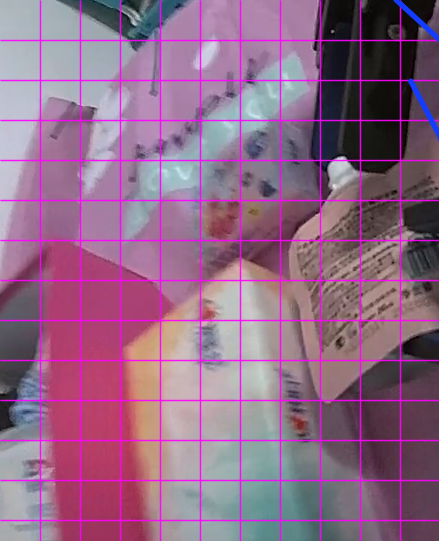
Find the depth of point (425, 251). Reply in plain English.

The distance between the lens and point (425, 251) is 12.4 centimetres.

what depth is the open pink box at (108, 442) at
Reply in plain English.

The open pink box at (108, 442) appears at a camera distance of 19.2 centimetres.

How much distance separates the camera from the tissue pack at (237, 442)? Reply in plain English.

Relative to the camera, the tissue pack at (237, 442) sits at a depth of 14.9 centimetres.

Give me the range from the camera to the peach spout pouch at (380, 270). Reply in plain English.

The range from the camera to the peach spout pouch at (380, 270) is 13.0 centimetres.

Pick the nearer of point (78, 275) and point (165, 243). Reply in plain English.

The nearer to the camera, of point (78, 275) and point (165, 243), is point (78, 275).

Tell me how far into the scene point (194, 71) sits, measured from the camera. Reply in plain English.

The camera is separated from point (194, 71) by 38.6 centimetres.

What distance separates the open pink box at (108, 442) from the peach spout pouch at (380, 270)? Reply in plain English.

A straight line from the open pink box at (108, 442) to the peach spout pouch at (380, 270) would be 13.8 centimetres long.

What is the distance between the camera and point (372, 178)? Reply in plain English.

The estimated depth of point (372, 178) from the camera is 15.3 centimetres.

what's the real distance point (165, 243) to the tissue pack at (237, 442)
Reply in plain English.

In the real scene, point (165, 243) and the tissue pack at (237, 442) are separated by 19.2 centimetres, point to point.

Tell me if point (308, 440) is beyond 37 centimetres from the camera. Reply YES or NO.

NO

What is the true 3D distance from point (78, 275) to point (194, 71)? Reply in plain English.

A straight line from point (78, 275) to point (194, 71) would be 23.9 centimetres long.

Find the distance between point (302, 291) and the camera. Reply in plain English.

Relative to the camera, point (302, 291) sits at a depth of 15.6 centimetres.

